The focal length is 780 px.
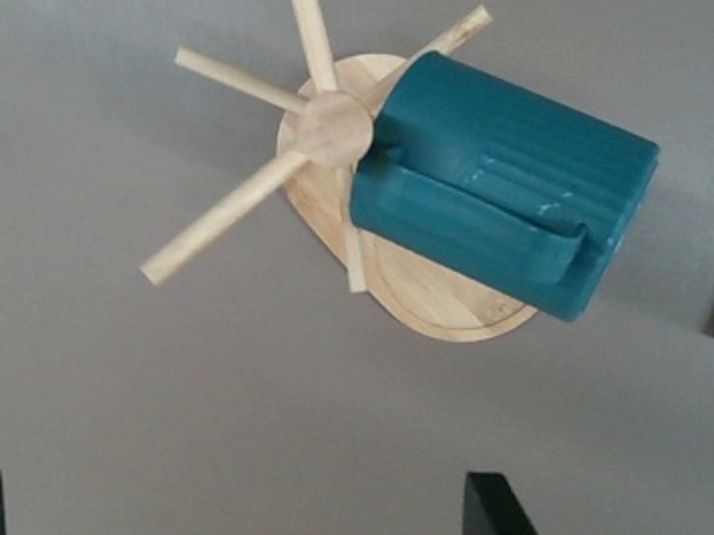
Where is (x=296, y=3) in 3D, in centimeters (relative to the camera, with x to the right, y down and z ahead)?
(-2.1, -9.0, 26.1)

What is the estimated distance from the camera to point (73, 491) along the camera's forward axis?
0.580 meters

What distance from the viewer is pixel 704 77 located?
0.529 meters

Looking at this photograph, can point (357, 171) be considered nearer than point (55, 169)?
Yes

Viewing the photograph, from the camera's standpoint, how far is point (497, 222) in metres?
0.277

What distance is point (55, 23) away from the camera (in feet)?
1.684

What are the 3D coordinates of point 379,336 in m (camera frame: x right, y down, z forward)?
(0.014, 0.049, 0.560)

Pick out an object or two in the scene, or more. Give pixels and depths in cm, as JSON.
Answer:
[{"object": "cup", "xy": [503, 208], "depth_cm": 27.9}, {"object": "rack", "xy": [326, 117], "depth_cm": 24.1}]

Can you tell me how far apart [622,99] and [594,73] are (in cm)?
2.6

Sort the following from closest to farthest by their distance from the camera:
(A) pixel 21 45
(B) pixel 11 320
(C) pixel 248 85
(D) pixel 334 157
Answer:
(D) pixel 334 157, (C) pixel 248 85, (A) pixel 21 45, (B) pixel 11 320

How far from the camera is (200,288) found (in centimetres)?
55.2

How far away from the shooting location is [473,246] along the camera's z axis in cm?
28.3

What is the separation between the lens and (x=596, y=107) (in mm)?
532

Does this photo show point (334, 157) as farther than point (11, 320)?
No

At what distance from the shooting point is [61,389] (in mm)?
565

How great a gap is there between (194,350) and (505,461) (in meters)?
0.237

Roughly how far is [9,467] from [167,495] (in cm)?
12.4

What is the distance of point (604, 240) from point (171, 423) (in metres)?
0.388
